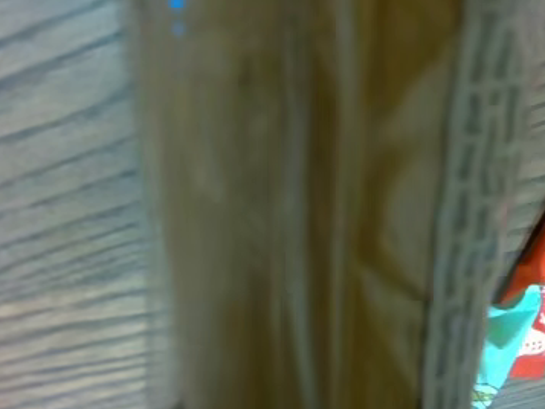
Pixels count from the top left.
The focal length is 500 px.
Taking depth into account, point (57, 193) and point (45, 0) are 48 millimeters apart.
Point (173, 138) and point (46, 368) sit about 102 millimeters from each other.
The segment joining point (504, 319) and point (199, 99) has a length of 90 millimeters.
